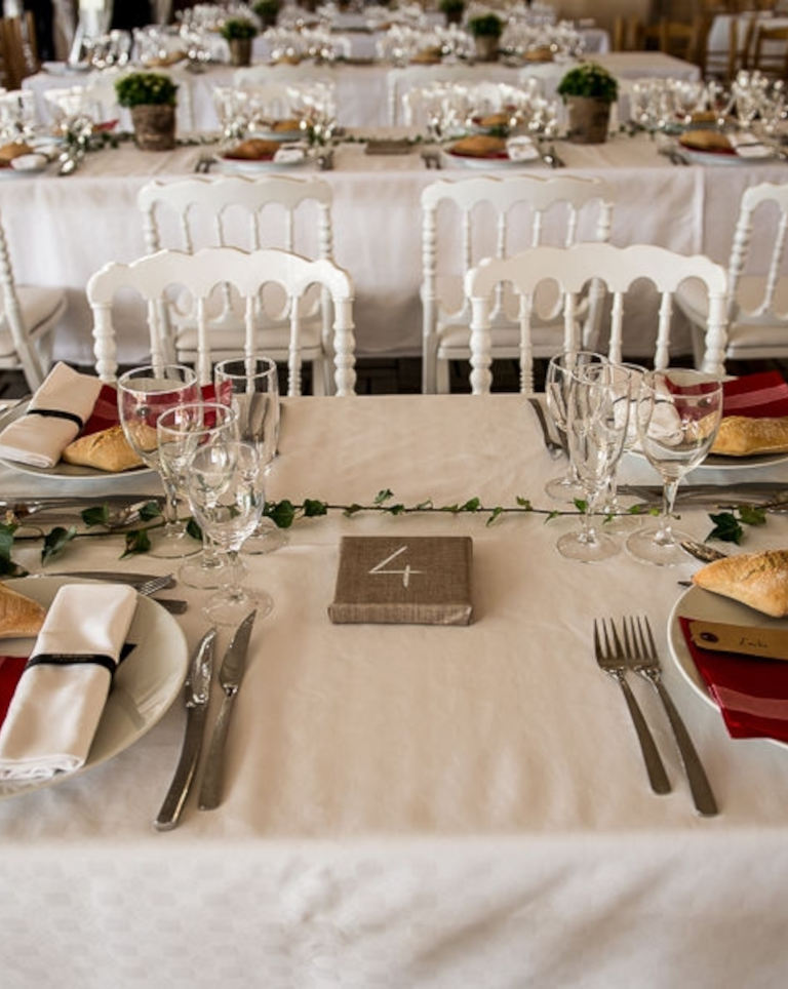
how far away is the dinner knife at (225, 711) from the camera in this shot ~1.2 m
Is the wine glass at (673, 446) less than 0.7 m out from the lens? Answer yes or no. No
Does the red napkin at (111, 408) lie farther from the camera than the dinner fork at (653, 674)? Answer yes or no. Yes
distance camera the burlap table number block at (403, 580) ~1.3 m
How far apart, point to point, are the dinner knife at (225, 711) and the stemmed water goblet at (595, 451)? ~0.4 m
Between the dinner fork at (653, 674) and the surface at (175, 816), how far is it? ~0.4 m
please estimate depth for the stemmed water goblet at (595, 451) ~1.4 m
